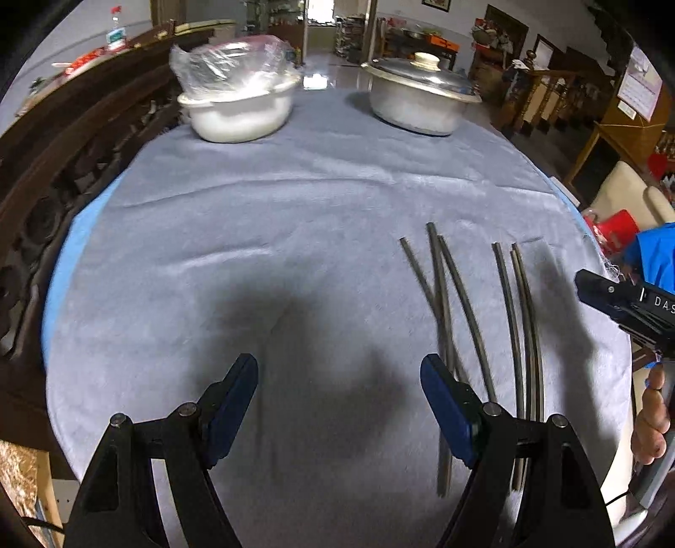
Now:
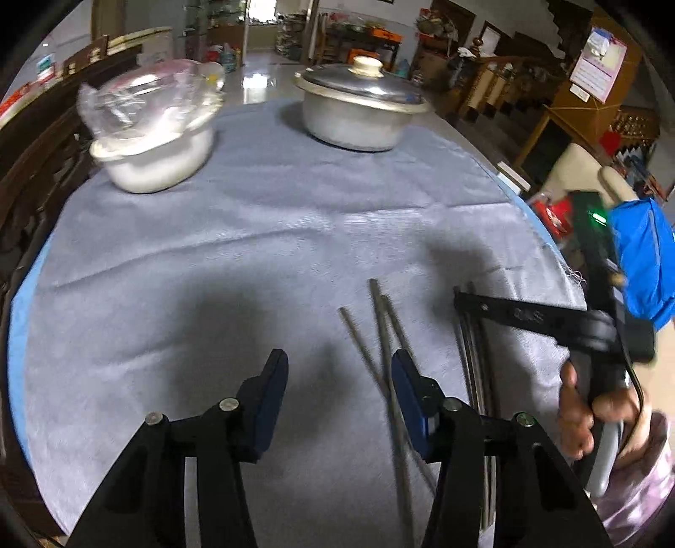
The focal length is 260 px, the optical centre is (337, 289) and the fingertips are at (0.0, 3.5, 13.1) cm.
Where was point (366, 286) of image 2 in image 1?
[424, 228]
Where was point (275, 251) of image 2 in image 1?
[346, 191]
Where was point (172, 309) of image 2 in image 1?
[247, 220]
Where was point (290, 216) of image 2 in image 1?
[359, 169]
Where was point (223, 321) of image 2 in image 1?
[295, 233]
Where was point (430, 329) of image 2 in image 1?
[480, 271]
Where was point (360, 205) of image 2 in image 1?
[420, 170]
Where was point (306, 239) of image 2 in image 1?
[373, 186]
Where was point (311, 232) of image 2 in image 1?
[377, 182]
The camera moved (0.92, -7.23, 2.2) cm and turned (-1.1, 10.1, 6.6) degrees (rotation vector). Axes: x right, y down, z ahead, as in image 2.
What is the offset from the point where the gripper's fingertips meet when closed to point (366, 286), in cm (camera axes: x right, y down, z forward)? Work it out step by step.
In image 1: (424, 228)
Lens distortion: too large to triangulate
Depth by eye ≈ 23.4 cm
Right of the camera = (x - centre x) × depth / focal length = (366 - 337) × 23.4 / 260 = 2.6 cm
Down from the camera = (y - centre y) × depth / focal length = (286 - 289) × 23.4 / 260 = -0.3 cm
Offset = (right, down, depth) - fingertips = (2.6, -0.3, 23.4) - (0.0, 3.5, 13.1) = (2.6, -3.8, 10.3) cm
If I closed now, would that point be between the fingertips? no
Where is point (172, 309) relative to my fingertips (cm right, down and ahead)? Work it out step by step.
In image 1: (247, 220)
Lens distortion: too large to triangulate
Depth by eye ≈ 18.8 cm
Right of the camera ≈ -14.0 cm
Down from the camera ≈ 1.7 cm
Offset = (right, down, depth) - fingertips = (-14.0, 1.7, 18.8) - (0.0, 3.5, 13.1) = (-14.0, -1.8, 5.7) cm
If I closed now, would that point be between the fingertips? no
